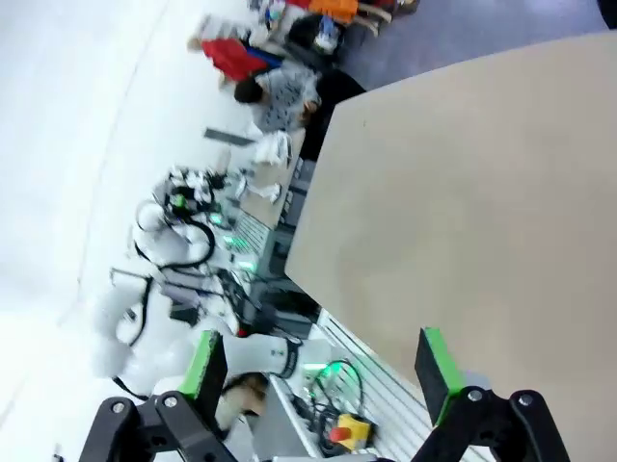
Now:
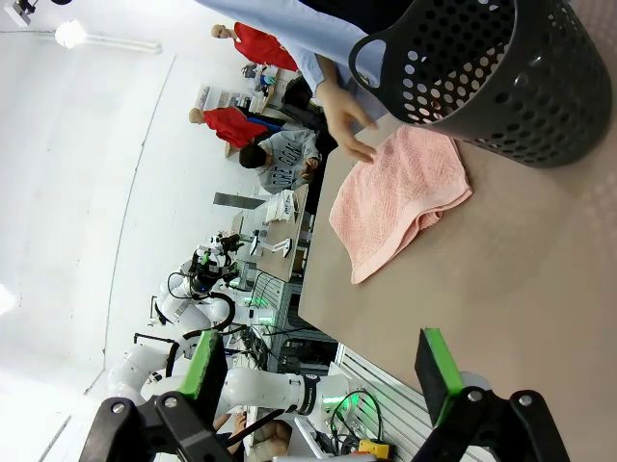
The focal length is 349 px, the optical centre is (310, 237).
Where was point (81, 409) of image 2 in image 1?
[56, 341]
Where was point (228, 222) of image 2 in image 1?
[214, 156]
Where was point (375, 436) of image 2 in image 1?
[355, 410]
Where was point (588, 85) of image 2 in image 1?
out of view
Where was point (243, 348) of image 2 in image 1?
[220, 291]
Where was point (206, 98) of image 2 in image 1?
[206, 27]
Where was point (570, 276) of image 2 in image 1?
[601, 317]
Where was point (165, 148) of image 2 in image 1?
[157, 76]
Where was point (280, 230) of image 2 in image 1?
[269, 173]
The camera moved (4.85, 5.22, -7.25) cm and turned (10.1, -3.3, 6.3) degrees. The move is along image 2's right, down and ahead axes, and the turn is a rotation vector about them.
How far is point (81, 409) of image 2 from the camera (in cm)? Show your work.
In image 1: (56, 341)
Lens distortion: too large to triangulate
Depth ≈ 300.2 cm
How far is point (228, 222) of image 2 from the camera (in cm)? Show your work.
In image 1: (214, 156)
Lens distortion: small
Without the rotation = (214, 156) rotated by (-10.1, 3.3, -6.3) degrees = (233, 229)
Disparity in y = 229 - 222 = 7 px, too small to triangulate
Depth ≈ 462.3 cm
